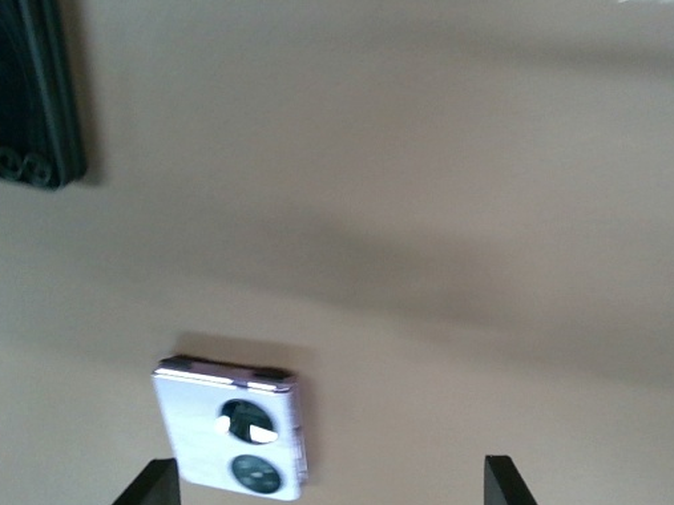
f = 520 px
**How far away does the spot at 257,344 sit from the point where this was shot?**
Depth: 261mm.

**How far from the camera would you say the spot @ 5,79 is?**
That's 212mm.

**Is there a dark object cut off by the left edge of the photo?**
Yes, at the top left.

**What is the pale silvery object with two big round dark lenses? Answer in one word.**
Phone

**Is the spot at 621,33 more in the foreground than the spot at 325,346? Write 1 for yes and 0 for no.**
1

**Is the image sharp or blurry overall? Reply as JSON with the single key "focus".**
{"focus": "blurry"}

